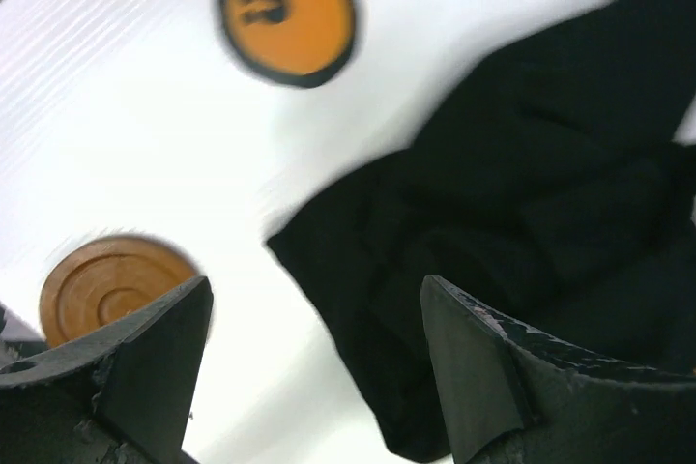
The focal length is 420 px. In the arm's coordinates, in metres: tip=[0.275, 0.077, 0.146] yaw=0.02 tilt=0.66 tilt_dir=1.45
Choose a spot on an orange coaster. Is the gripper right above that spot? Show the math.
Orange coaster: pixel (119, 271)
Spot straight below the gripper: (294, 216)
Gap right in the image ≈ -0.115 m
Gap up in the image ≈ -0.032 m
Image right, in the arm's axes = (cos(yaw), sin(yaw)) = (cos(0.02), sin(0.02)) = (1.000, 0.020)
Image up, in the arm's axes = (-sin(yaw), cos(yaw)) = (-0.020, 1.000)
Move = gap right · image right + gap up · image up = -0.115 · (1.000, 0.020) + (-0.032) · (-0.020, 1.000) = (-0.114, -0.034) m
New position = tip + move = (0.275, 0.077) + (-0.114, -0.034) = (0.161, 0.043) m
Distance to move = √((-0.114)² + (-0.034)²) = 0.119 m
Lined up (within 0.02 m)? 0.119 ≥ 0.02, so no
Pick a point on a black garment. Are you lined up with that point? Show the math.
Black garment: pixel (532, 200)
Spot straight below the gripper: (294, 216)
Gap right in the image ≈ 0.140 m
Gap up in the image ≈ 0.014 m
Image right, in the arm's axes = (cos(yaw), sin(yaw)) = (cos(0.02), sin(0.02)) = (1.000, 0.020)
Image up, in the arm's axes = (-sin(yaw), cos(yaw)) = (-0.020, 1.000)
Move = gap right · image right + gap up · image up = 0.140 · (1.000, 0.020) + 0.014 · (-0.020, 1.000) = (0.140, 0.017) m
New position = tip + move = (0.275, 0.077) + (0.140, 0.017) = (0.415, 0.094) m
Distance to move = √(0.140² + 0.017²) = 0.141 m
Lined up (within 0.02 m)? 0.141 ≥ 0.02, so no
